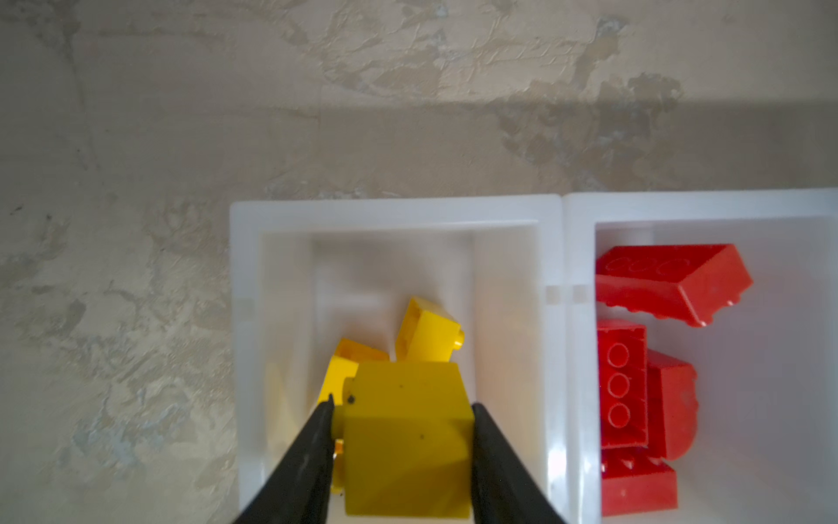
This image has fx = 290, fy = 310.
To push the red lego at 679,282 toward the yellow brick at 408,415, which side of the red lego at 679,282 does my hand go on, right or left, from the camera's view?
Answer: right
To make the red lego at 679,282 bump the yellow brick at 408,415 by a sideways shove, should the shove go rightward or leftward, as the camera sees it?
Answer: leftward
